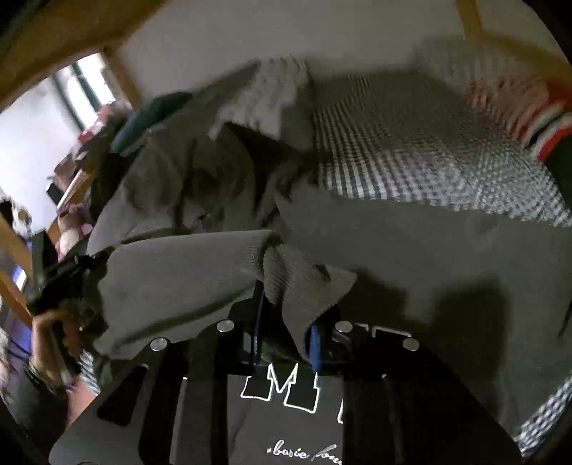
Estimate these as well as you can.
Could you check if the checked bedsheet located at (x=411, y=157) is closer to the camera than 20 cm? Not visible? Then just say 'unknown'. no
